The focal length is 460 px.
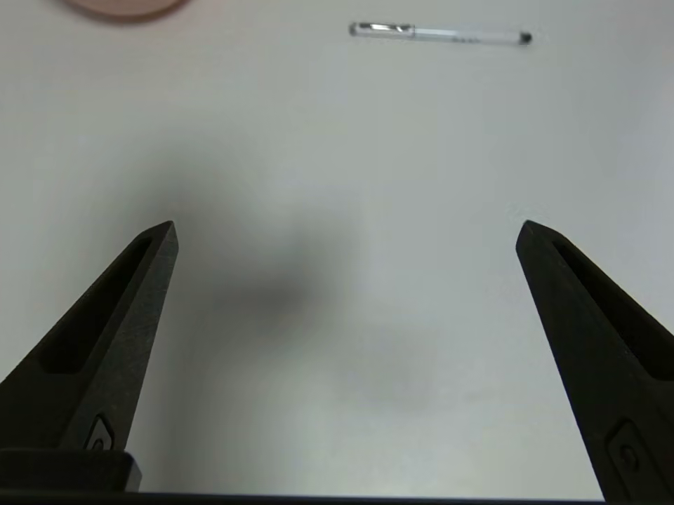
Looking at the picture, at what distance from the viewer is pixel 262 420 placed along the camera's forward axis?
0.931 feet

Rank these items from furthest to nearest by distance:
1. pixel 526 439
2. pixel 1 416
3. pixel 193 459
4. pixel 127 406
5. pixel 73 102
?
pixel 73 102 → pixel 526 439 → pixel 193 459 → pixel 127 406 → pixel 1 416

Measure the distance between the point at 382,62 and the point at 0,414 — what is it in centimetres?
36.1

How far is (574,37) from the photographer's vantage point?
39.1 cm

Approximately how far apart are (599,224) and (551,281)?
0.927ft

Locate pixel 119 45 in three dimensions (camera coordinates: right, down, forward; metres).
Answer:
(-0.171, -0.163, 0.347)

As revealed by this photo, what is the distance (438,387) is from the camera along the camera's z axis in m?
0.30

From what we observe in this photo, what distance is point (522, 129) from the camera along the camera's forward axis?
36.1 centimetres

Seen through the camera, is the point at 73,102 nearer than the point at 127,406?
No

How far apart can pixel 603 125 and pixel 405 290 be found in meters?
0.21

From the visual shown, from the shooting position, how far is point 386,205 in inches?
13.08

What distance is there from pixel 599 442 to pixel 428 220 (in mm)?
254

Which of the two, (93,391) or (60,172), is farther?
(60,172)

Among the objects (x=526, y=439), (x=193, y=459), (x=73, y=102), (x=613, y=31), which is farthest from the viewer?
(x=613, y=31)

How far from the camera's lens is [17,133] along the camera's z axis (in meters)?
0.32

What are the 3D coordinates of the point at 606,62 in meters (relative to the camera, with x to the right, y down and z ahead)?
(0.219, -0.156, 0.386)

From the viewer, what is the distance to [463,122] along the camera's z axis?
14.08 inches

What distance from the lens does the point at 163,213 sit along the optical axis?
0.31 meters

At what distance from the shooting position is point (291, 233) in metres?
0.32

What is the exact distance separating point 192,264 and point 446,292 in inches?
6.91

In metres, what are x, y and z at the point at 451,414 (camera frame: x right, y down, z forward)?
(0.073, 0.105, 0.297)

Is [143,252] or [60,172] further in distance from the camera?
[60,172]

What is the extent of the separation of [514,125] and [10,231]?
1.240 feet
